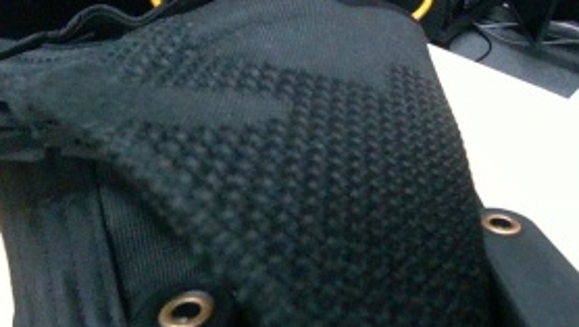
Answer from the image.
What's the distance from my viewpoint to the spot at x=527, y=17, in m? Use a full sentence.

From the lens, the spot at x=527, y=17 is about 1.669 m away.

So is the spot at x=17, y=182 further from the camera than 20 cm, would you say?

no

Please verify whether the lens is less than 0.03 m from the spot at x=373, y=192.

no

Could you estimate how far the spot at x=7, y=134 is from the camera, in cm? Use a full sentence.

From the viewpoint of this photo, the spot at x=7, y=134 is 15.1 cm away.

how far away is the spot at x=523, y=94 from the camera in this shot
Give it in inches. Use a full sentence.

The camera is separated from the spot at x=523, y=94 by 19.2 in.

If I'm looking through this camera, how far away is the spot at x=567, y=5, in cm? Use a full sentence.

The z-distance from the camera to the spot at x=567, y=5 is 181.8 cm.

